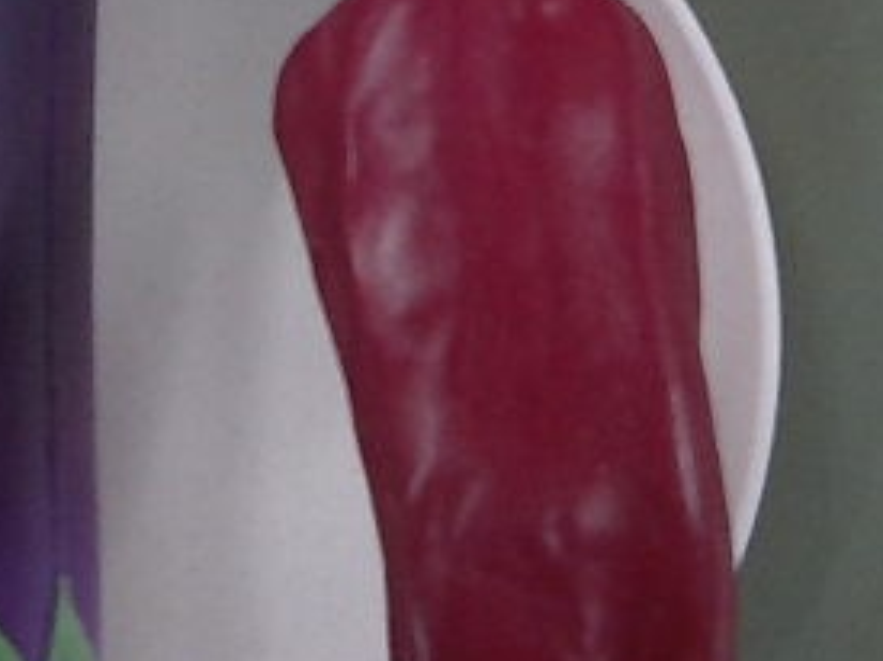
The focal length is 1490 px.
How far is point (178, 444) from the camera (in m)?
0.259
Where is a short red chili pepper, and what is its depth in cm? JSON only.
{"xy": [480, 142], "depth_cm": 12.1}
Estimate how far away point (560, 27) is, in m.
0.126
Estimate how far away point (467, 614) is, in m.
0.111
